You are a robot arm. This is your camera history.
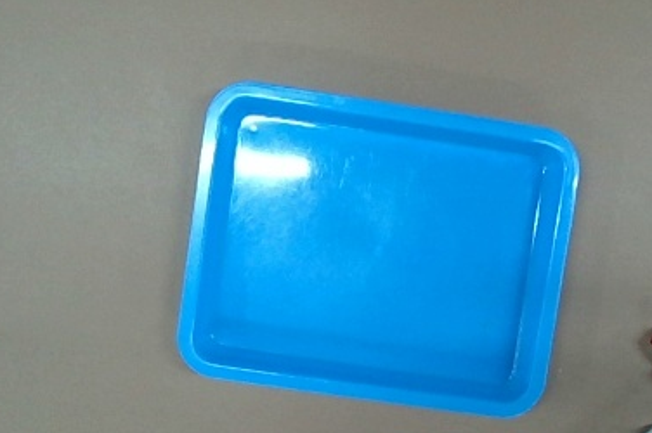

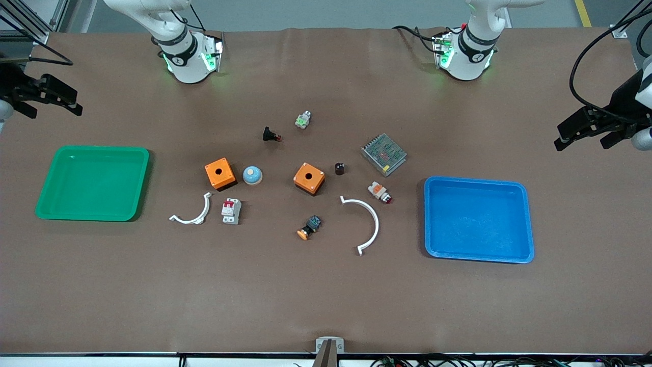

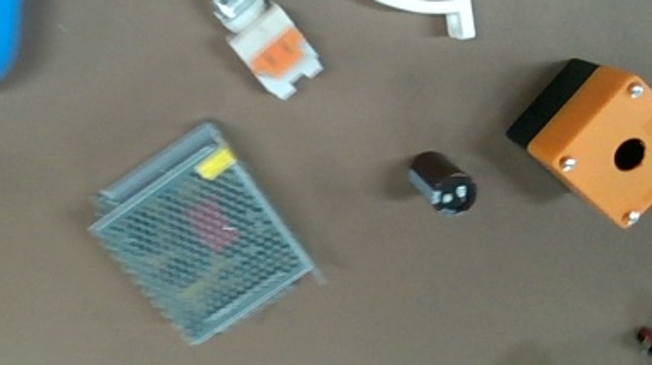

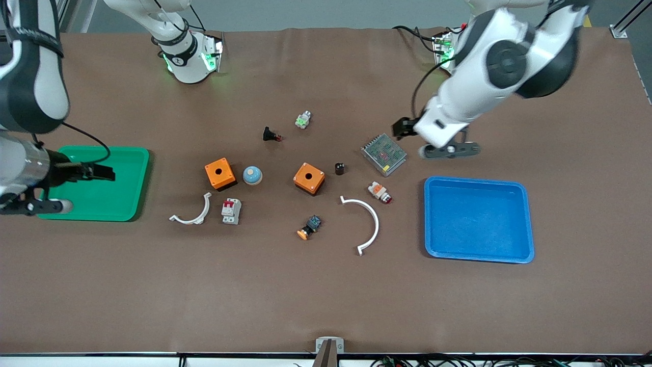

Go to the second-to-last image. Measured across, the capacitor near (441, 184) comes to 3 cm.
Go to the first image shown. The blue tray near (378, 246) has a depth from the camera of 63 cm.
